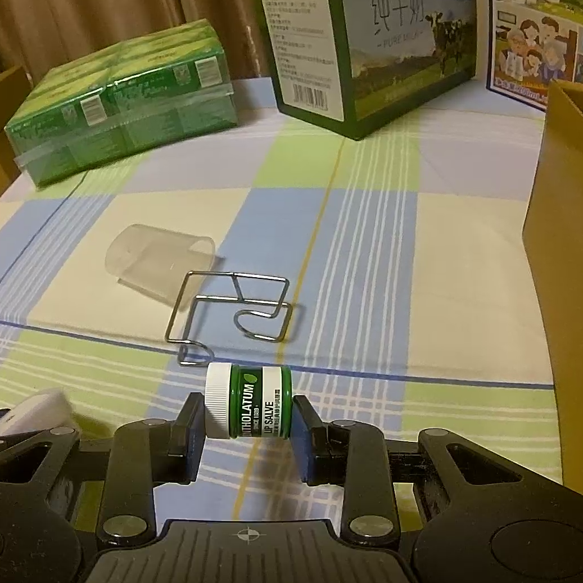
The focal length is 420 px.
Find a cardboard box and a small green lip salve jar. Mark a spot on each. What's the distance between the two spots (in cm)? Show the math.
Cardboard box: pixel (368, 20), depth ≈ 30.7 cm
Small green lip salve jar: pixel (247, 401), depth ≈ 13.7 cm
Offset across the image ≈ 30.9 cm
Depth offset = 30.7 - 13.7 = 17.0 cm
Straight-line distance = sqrt(offset across the image^2 + depth offset^2) = sqrt(30.9^2 + 17.0^2) = 35.3 cm
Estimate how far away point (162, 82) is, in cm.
39.9
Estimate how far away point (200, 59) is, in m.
0.389
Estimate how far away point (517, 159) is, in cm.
32.7
